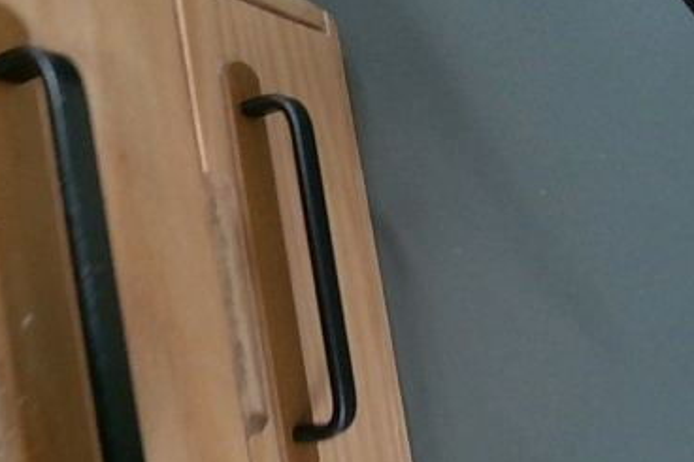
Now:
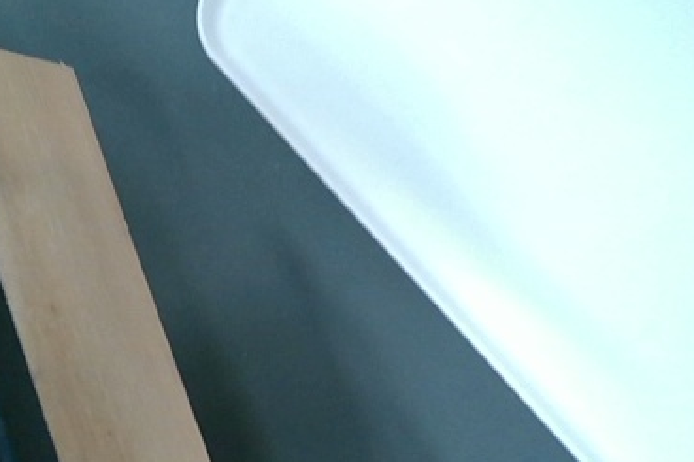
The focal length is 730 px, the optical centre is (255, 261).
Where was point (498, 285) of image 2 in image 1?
out of view
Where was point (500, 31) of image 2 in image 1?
out of view
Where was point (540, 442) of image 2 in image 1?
out of view
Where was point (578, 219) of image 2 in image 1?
out of view
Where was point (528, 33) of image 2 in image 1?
out of view
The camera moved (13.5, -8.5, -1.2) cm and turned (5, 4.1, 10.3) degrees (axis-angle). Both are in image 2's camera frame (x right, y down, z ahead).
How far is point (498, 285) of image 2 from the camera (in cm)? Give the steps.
Same point in image 1: out of view, so can't triangulate
Depth ≈ 35.1 cm
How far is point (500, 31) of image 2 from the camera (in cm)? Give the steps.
Same point in image 1: out of view, so can't triangulate
Depth ≈ 34.1 cm
